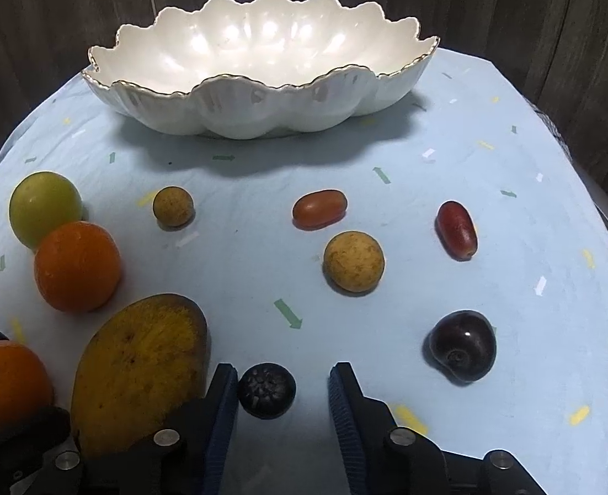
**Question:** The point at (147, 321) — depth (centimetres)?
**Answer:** 11.1 centimetres

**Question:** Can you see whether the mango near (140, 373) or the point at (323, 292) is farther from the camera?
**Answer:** the point at (323, 292)

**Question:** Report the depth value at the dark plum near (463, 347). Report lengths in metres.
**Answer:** 0.117 metres

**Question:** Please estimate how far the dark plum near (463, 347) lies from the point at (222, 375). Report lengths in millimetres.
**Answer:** 90 millimetres

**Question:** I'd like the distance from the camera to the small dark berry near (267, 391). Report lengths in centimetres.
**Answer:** 11.3 centimetres

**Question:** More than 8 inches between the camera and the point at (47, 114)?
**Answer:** yes

